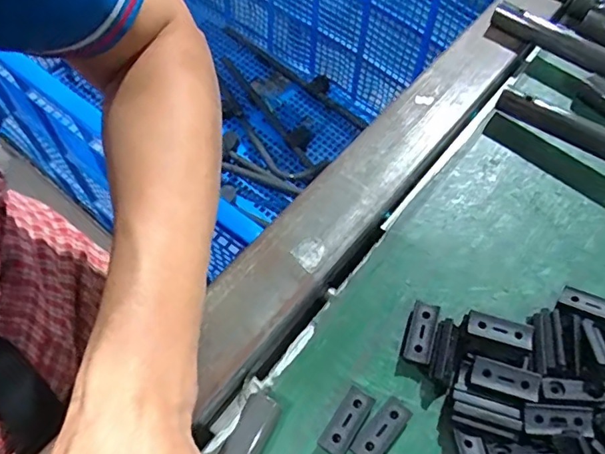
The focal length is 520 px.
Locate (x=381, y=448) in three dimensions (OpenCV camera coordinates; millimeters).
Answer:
(40, 112, 261)

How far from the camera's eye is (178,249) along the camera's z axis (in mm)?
264

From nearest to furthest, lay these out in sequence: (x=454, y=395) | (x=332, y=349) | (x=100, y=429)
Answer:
(x=100, y=429), (x=454, y=395), (x=332, y=349)

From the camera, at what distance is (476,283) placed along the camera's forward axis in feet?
1.008

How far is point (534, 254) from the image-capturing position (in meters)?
0.318

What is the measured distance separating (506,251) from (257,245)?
0.154 metres

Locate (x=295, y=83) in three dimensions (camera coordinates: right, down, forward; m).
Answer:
(-0.017, -0.382, 1.391)

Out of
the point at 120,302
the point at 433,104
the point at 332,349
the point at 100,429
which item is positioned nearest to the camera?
the point at 100,429

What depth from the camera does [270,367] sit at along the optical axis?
0.293 m

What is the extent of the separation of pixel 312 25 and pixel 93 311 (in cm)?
103.5

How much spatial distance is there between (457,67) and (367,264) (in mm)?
173

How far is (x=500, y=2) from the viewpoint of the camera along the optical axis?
15.48 inches

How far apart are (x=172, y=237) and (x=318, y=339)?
9.9cm

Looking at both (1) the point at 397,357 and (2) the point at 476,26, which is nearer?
(1) the point at 397,357

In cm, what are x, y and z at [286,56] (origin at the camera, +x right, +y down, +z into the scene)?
(-4.2, -45.5, 140.0)

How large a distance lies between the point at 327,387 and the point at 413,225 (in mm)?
114

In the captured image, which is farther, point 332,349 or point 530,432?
point 332,349

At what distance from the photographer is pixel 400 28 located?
1092 millimetres

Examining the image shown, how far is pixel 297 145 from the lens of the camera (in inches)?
49.23

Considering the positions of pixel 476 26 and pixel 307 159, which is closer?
pixel 476 26

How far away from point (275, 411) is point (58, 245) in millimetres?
272

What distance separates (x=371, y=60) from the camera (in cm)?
121.2

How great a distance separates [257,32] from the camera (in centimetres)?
141.2
